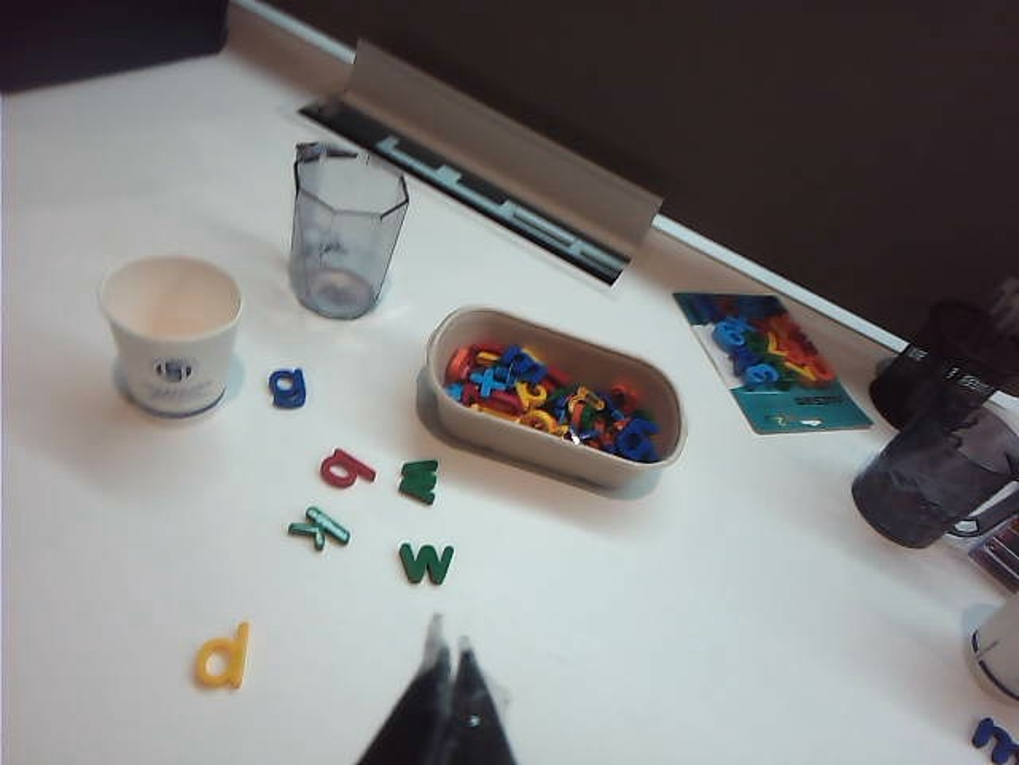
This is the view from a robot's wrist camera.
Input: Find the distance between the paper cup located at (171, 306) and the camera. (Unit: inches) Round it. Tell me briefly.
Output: Depth: 18 inches.
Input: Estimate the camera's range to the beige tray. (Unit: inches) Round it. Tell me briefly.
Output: Around 22 inches.
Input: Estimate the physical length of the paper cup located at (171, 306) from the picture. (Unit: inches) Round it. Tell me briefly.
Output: 4 inches end to end.
